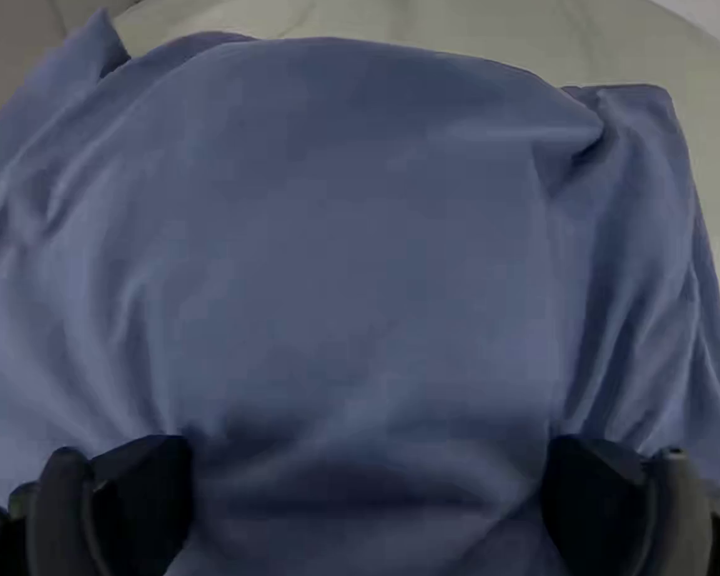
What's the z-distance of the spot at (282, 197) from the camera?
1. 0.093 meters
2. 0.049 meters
1
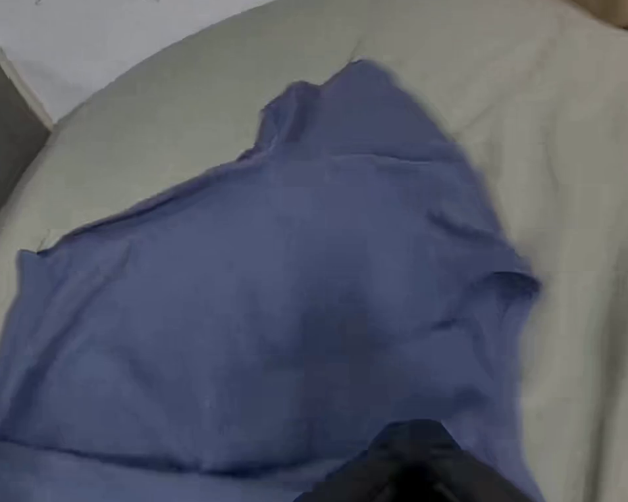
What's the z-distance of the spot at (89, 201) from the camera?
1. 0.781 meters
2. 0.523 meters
2
